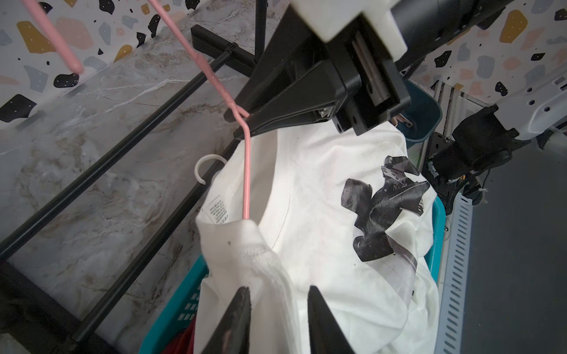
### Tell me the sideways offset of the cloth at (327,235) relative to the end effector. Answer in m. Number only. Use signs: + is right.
+0.051

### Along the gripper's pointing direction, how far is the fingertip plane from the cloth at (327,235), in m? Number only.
0.104

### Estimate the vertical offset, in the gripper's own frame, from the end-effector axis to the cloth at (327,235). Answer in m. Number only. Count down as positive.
+0.053

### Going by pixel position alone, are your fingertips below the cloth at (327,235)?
yes

